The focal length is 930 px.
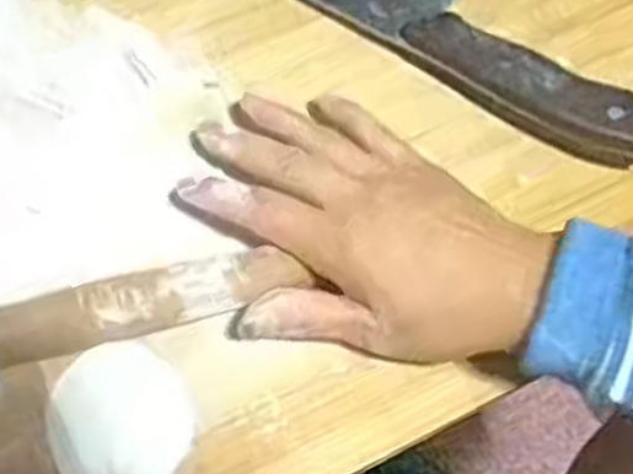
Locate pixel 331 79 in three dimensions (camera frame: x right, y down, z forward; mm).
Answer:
(6, -80, 474)

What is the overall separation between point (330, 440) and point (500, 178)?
0.533ft

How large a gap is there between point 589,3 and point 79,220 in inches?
11.94

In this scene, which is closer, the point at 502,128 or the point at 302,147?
the point at 302,147

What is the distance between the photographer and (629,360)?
366 mm

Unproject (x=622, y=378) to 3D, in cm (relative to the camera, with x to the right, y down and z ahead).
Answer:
(11.3, 5.3, 36.7)

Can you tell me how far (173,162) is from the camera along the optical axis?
0.450 m

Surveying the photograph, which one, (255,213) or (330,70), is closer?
(255,213)

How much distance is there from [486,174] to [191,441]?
201 mm

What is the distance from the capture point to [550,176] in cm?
47.6

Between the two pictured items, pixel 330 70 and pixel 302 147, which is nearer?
pixel 302 147

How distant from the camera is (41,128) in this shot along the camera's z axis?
0.448 meters

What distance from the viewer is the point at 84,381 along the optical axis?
389mm

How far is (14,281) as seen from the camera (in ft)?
1.354

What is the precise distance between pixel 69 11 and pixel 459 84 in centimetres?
20.5

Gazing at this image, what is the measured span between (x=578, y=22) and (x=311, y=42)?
0.150 metres

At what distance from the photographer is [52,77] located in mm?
461

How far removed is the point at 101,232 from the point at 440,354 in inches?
6.49

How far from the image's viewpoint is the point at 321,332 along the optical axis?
0.403m

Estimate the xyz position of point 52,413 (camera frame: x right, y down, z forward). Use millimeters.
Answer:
(-111, 74, 379)

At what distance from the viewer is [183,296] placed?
1.284ft
